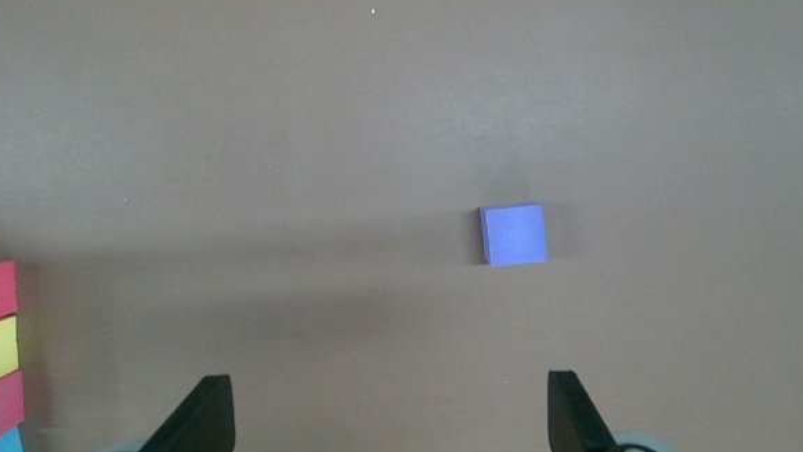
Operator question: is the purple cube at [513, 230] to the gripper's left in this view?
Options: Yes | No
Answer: No
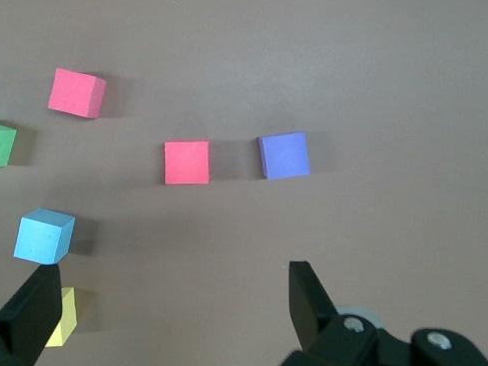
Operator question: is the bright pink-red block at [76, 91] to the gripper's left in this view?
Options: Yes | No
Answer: Yes
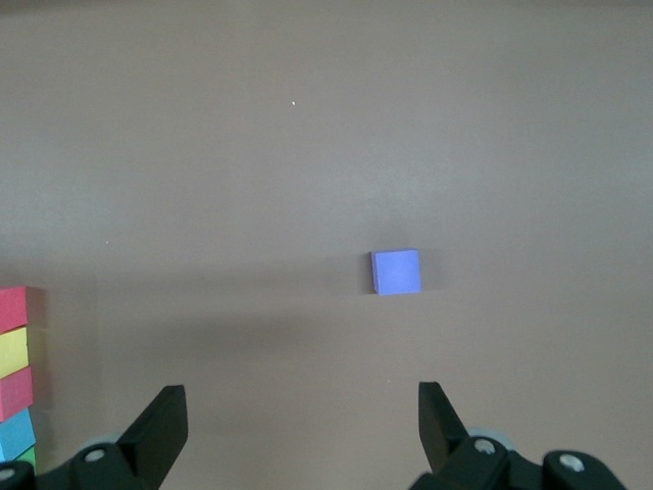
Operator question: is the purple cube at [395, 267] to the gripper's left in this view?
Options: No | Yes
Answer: No
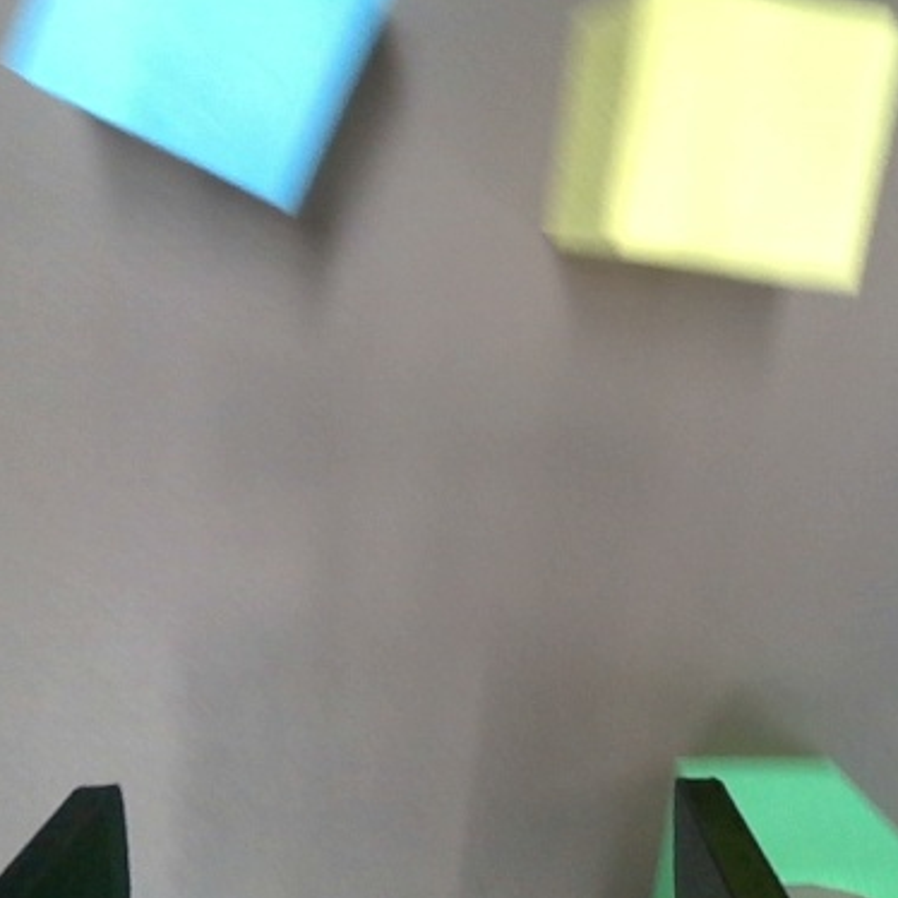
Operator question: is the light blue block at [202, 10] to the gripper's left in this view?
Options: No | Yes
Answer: Yes
